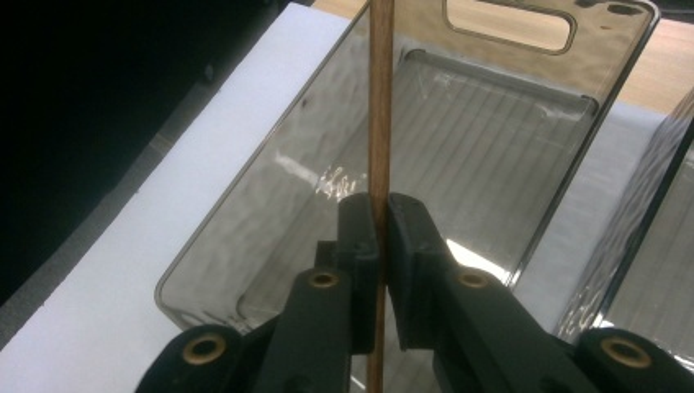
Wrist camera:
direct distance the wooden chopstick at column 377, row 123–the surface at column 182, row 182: 11.1 inches
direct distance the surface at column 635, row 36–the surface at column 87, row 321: 16.8 inches
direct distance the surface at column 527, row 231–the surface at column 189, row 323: 8.0 inches
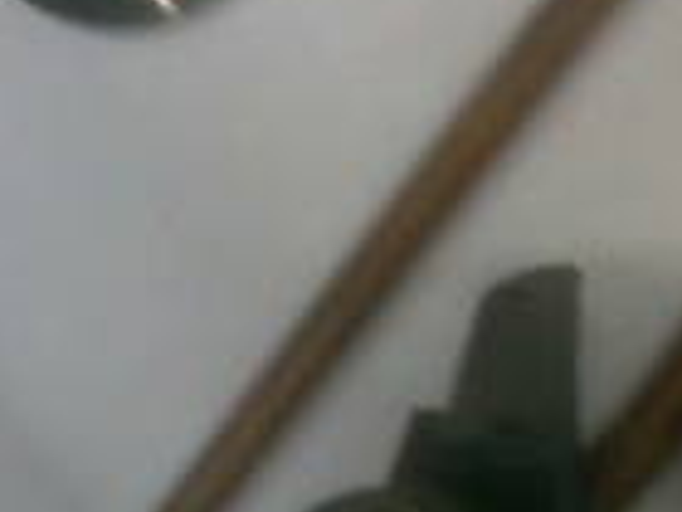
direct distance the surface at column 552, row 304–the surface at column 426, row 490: 1.0 inches
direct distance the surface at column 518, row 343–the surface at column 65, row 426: 2.4 inches
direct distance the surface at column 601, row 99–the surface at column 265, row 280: 1.6 inches
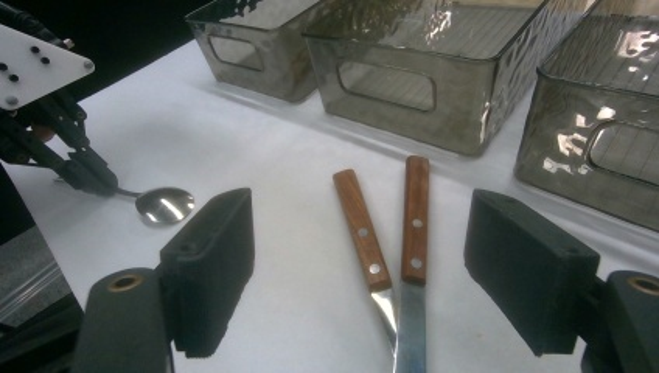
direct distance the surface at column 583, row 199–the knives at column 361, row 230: 5.1 inches
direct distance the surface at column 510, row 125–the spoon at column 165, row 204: 11.0 inches
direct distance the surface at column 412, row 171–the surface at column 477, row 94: 2.5 inches
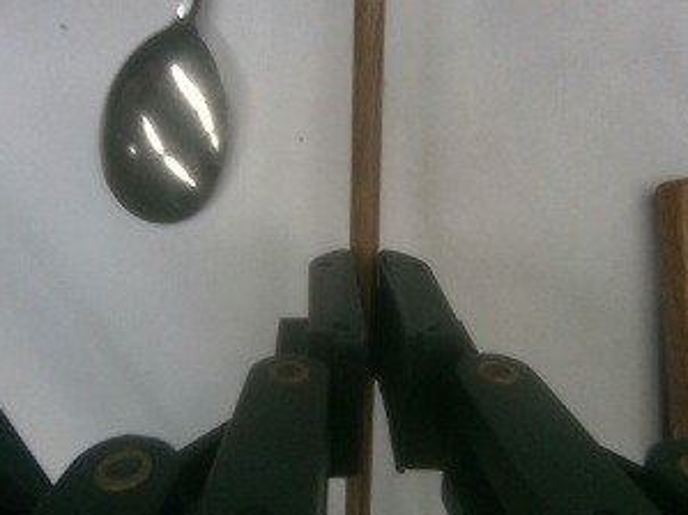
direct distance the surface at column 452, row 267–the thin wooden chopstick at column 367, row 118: 2.2 inches
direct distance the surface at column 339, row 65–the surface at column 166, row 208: 2.4 inches
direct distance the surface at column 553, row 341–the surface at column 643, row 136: 2.2 inches
